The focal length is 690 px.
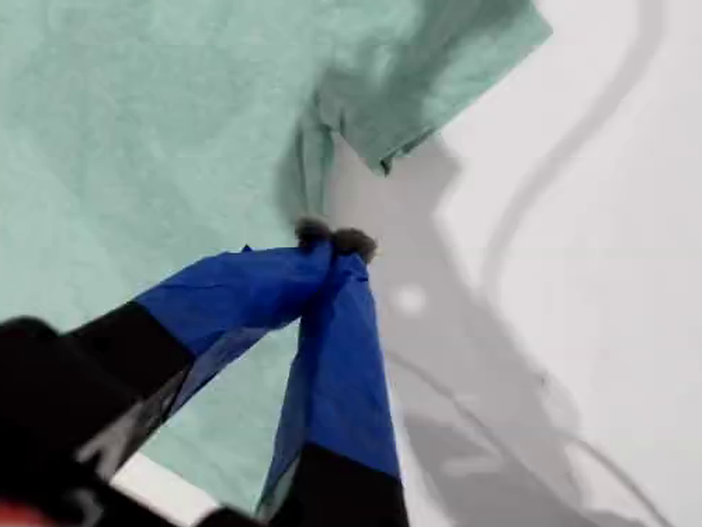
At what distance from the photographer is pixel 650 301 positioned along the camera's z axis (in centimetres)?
26.6

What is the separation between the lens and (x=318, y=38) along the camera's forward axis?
277mm

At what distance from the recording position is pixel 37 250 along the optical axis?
1.191 feet

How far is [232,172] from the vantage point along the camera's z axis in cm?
30.5

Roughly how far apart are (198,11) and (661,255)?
20.7 centimetres

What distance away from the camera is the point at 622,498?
0.29 metres

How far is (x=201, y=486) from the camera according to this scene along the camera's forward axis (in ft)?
1.23

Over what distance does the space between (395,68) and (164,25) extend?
10.4 cm

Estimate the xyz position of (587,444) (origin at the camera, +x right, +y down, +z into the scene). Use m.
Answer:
(0.097, 0.075, 0.288)

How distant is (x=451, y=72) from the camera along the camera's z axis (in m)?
0.27

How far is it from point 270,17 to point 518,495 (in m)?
0.23

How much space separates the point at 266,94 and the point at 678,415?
20.7cm

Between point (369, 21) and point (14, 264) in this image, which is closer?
point (369, 21)

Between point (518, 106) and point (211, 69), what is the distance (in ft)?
0.42

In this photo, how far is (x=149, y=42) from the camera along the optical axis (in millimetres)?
301

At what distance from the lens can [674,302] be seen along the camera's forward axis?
26.3cm

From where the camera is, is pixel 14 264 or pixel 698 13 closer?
pixel 698 13

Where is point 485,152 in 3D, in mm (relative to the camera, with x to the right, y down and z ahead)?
(52, -43, 276)

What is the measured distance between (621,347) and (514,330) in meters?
0.04

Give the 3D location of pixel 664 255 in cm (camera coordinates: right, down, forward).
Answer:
(11.4, -0.3, 26.1)
